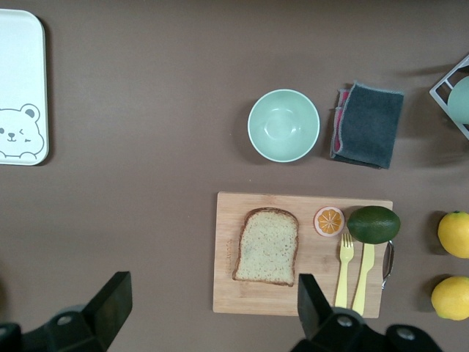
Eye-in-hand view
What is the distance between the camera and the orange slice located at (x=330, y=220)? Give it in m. It's roughly 0.525 m from the lens.
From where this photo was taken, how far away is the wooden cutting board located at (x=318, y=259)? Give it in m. It's roughly 0.540 m from the lens.
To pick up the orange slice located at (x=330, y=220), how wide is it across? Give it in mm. It measures about 57 mm.
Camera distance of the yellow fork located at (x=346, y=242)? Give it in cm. About 52.7 cm.
